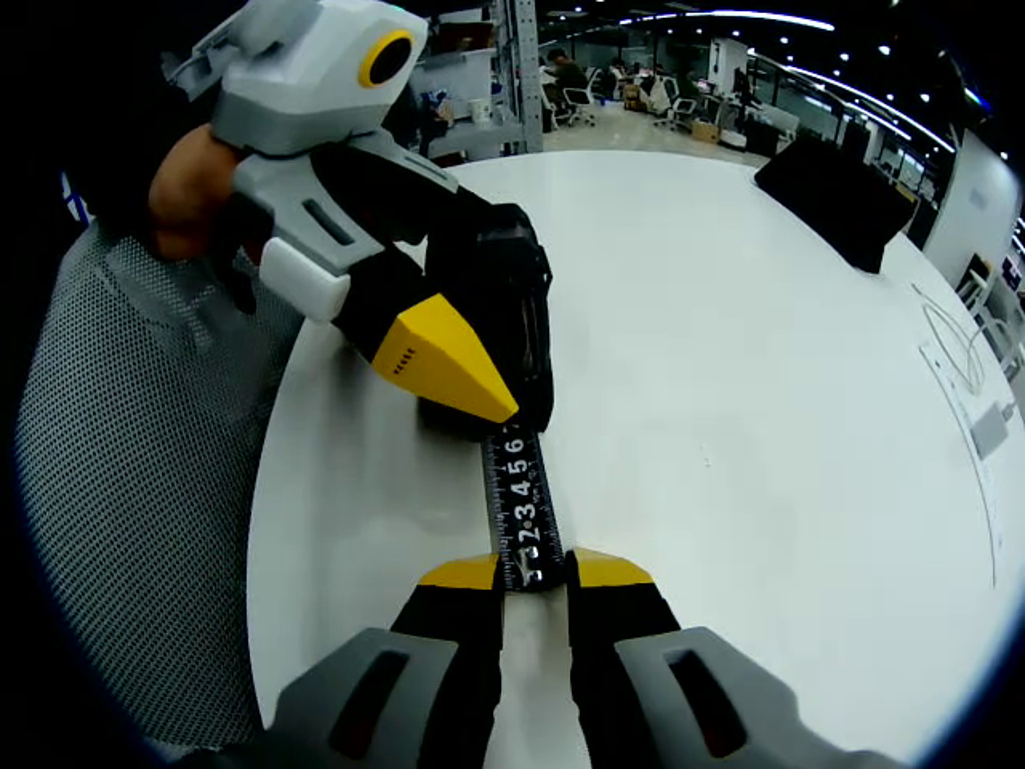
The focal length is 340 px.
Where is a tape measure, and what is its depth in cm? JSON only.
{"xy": [521, 508], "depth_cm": 12.6}
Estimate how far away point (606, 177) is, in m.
0.335
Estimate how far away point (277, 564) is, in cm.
12.2
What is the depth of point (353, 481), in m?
0.148
